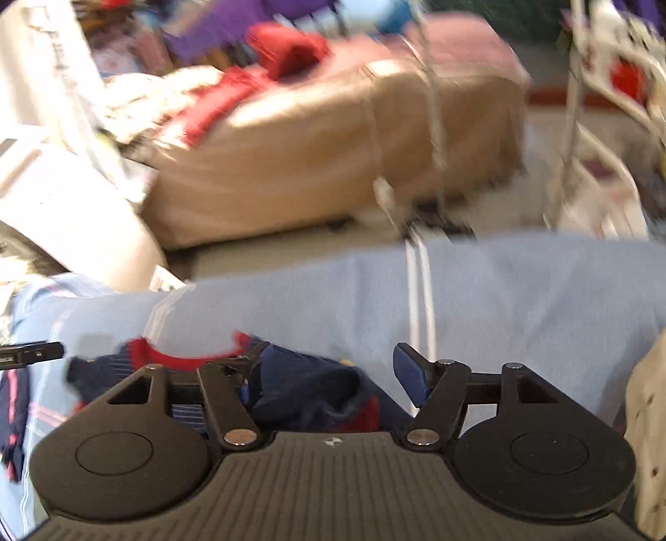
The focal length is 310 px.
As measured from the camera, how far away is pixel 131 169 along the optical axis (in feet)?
2.77

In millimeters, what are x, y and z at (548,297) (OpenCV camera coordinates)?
(174, 23, 207)

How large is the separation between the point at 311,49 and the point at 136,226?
0.80 metres

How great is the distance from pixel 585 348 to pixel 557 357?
2.6 cm

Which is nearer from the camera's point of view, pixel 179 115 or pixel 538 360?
pixel 538 360

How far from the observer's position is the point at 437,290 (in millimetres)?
253

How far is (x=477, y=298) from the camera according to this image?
9.20 inches

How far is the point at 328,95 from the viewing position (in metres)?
0.74

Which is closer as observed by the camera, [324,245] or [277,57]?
[277,57]

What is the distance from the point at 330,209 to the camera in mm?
1044

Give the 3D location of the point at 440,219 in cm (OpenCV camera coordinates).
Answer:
(28.7, -13.3, 79.3)

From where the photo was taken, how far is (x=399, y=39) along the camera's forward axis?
84.8 centimetres

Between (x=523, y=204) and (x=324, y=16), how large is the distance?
1.33 metres

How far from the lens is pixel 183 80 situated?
1021mm

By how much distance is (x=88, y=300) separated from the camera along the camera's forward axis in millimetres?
390

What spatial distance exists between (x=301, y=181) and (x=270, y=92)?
301mm

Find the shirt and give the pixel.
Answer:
(300, 387)

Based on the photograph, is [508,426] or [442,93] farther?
[442,93]
